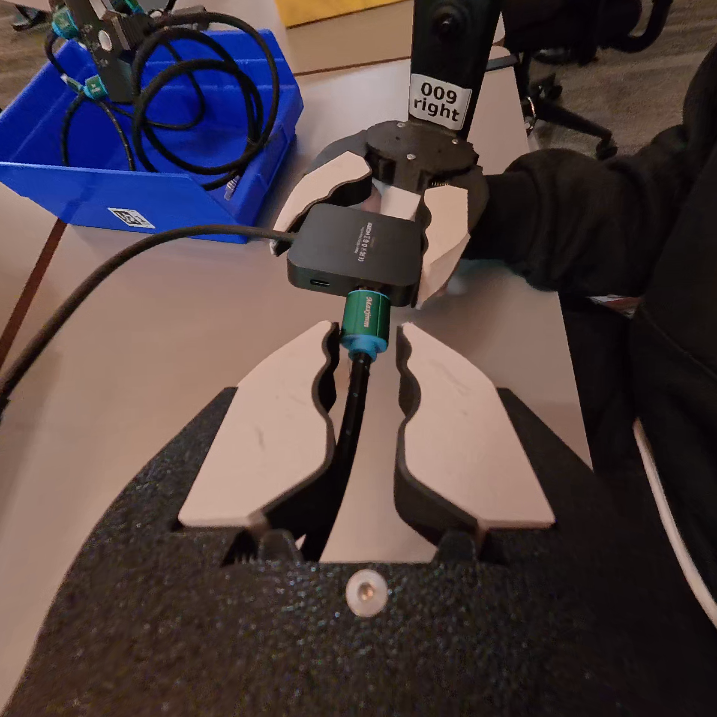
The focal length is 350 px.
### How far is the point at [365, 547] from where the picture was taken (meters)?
0.261 m, roughly.

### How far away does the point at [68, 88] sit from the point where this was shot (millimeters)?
Roughly 438 mm.

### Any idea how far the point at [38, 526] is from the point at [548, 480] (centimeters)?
About 42.2 cm.

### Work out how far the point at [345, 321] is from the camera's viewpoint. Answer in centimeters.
Its depth is about 14.5 cm.

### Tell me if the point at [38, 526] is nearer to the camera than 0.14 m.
No

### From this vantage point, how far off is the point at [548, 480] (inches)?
2.7 in, roughly.

